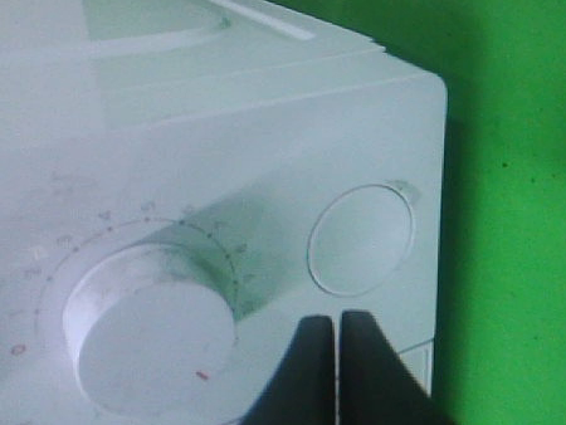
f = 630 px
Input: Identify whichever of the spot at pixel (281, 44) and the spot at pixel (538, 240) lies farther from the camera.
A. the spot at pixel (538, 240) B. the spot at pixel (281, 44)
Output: B
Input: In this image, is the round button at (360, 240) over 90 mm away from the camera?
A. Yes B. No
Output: A
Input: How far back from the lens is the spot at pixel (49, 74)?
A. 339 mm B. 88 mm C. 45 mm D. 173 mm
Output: D
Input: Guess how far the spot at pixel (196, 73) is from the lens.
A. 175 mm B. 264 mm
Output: A
